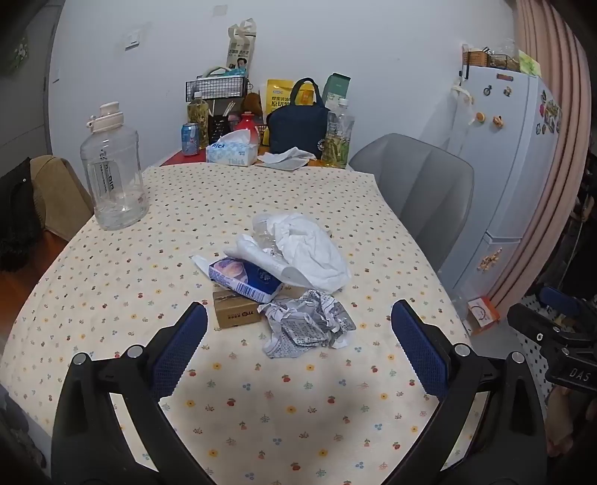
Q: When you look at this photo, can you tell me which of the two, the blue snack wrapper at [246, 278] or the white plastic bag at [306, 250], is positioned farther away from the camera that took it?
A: the white plastic bag
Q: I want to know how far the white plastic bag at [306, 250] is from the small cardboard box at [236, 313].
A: 10.5 centimeters
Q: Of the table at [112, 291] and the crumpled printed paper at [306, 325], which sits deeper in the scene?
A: the table
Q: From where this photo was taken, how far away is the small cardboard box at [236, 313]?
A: 21.4 centimeters
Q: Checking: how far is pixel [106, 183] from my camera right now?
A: 28.6 centimeters
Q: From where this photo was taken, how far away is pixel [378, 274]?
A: 31.9 centimeters
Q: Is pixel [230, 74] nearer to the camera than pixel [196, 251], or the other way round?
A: pixel [196, 251]
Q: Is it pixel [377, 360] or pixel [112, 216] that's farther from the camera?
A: pixel [112, 216]
